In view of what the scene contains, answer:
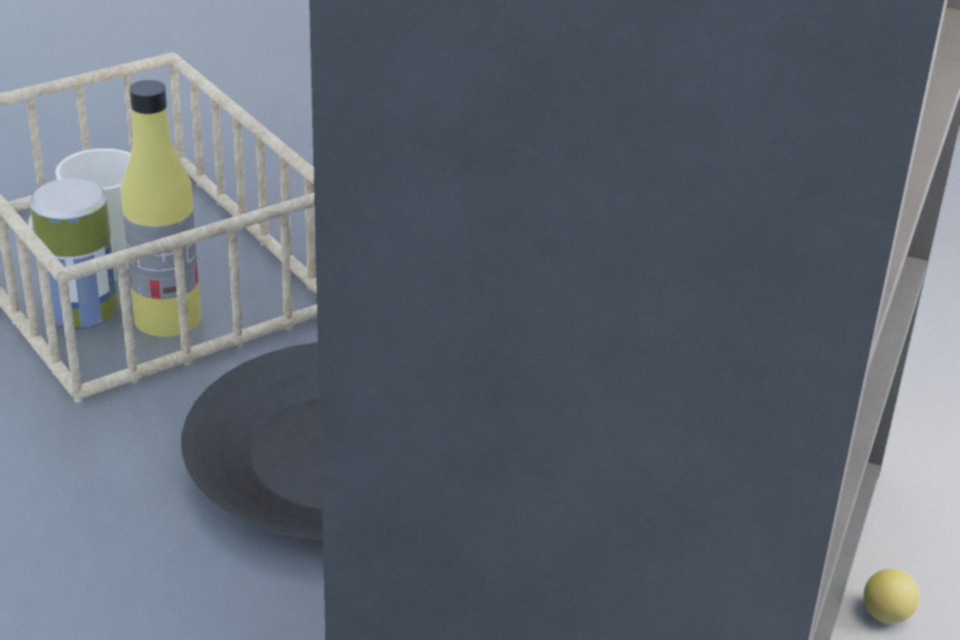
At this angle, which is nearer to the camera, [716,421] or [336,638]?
[716,421]

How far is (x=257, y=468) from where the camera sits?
4.226 ft

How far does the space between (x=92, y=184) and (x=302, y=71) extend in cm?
52.4

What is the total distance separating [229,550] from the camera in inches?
47.81

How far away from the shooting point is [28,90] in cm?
154.5

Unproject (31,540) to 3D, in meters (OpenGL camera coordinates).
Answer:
(-0.339, -0.167, -1.215)

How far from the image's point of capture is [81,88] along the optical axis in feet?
5.175

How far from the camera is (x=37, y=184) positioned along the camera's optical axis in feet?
5.426

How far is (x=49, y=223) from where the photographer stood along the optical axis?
1379 mm

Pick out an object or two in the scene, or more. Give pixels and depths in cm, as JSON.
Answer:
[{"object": "can", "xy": [74, 241], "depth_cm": 138.9}]

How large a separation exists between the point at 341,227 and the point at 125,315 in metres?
0.584

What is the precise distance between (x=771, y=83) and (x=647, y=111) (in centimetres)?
5.8

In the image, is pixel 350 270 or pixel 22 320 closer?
pixel 350 270

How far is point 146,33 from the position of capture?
196.4 cm

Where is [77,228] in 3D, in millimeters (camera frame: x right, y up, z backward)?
(-346, 79, -1383)

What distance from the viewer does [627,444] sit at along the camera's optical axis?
80.9 cm

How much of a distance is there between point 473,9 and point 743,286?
0.175m
